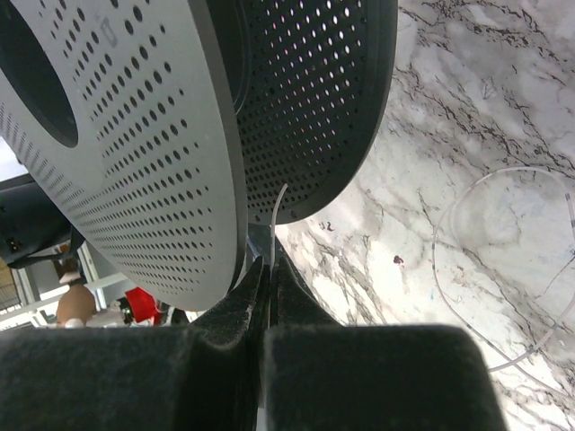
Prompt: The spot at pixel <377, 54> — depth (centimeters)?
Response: about 10.0 centimeters

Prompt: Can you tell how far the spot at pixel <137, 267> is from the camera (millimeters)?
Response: about 147 millimeters

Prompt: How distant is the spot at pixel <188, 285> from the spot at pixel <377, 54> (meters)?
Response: about 0.093 meters

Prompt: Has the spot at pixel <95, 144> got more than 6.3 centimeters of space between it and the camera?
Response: yes

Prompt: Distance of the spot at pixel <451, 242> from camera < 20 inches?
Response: yes

